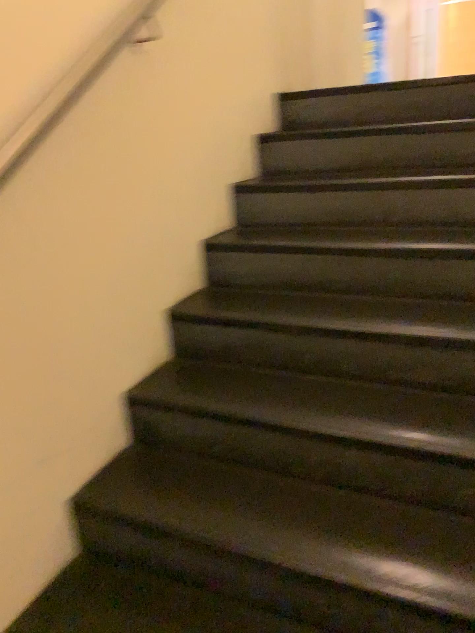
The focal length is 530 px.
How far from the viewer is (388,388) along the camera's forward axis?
4.78ft

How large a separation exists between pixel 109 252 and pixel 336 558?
3.02ft

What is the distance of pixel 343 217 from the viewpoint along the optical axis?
1.92 meters

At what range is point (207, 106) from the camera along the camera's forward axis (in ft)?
5.98

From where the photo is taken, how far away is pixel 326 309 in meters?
1.63

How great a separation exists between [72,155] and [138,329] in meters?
0.53

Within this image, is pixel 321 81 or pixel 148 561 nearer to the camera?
pixel 148 561

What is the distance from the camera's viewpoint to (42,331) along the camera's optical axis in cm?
121

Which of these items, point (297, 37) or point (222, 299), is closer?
point (222, 299)

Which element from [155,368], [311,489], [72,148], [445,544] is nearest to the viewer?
[445,544]

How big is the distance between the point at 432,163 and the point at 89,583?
1823 mm

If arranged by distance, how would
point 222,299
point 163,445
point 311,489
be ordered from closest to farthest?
1. point 311,489
2. point 163,445
3. point 222,299

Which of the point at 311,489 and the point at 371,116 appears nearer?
the point at 311,489

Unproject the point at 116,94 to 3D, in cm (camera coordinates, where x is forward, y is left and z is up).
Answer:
(137, 31, 56)

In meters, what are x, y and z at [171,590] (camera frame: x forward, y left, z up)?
(1.26, 0.16, -0.68)

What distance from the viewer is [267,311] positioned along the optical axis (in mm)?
1670

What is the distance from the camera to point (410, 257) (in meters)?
1.63

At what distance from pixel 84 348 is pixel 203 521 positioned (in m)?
0.52

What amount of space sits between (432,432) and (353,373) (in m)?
0.32

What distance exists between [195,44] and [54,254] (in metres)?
0.93

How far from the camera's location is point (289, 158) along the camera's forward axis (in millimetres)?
2199

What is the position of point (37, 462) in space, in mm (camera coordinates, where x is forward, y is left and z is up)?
(1227, 465, -357)

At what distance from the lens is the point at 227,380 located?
1.59 m
